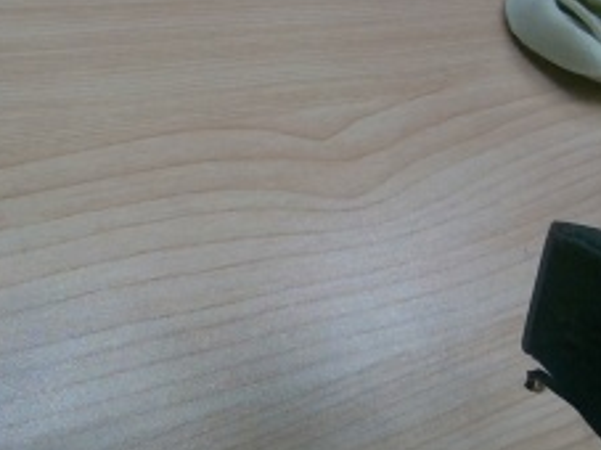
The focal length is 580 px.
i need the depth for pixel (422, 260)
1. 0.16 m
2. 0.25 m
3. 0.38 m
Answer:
1.
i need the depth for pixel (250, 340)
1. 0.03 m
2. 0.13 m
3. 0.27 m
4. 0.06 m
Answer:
2.
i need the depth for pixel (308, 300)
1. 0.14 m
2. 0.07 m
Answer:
1.
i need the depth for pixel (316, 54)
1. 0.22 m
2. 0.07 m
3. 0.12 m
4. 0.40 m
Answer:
1.
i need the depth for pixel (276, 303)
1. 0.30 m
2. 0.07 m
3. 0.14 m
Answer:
3.
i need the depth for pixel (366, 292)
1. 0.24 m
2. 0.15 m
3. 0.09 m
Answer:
2.
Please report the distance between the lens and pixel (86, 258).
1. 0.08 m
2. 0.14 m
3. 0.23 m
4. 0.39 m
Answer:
2.
